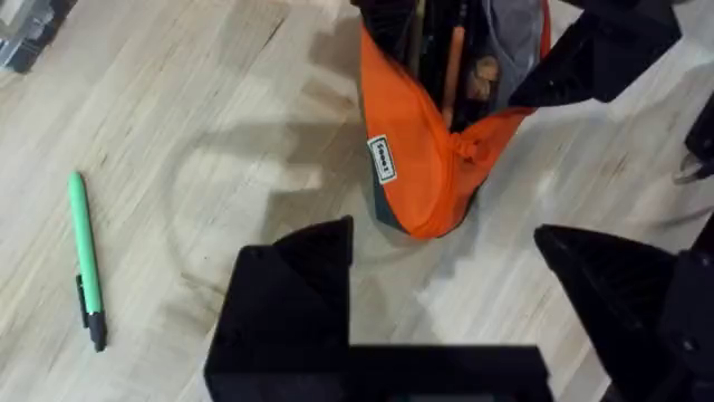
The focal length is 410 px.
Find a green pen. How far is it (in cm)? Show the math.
Location: (86, 259)
Opposite edges: (71, 173), (99, 351)
Size in pixels = sqrt((99 - 71)**2 + (351 - 173)**2) = 180 px
True size ~ 14.4 cm
Depth = focal length * true size / size in pixels = 410 * 14.4 / 180 = 32.8 cm
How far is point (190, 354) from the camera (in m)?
0.346
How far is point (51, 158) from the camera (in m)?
0.326
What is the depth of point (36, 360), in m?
0.329
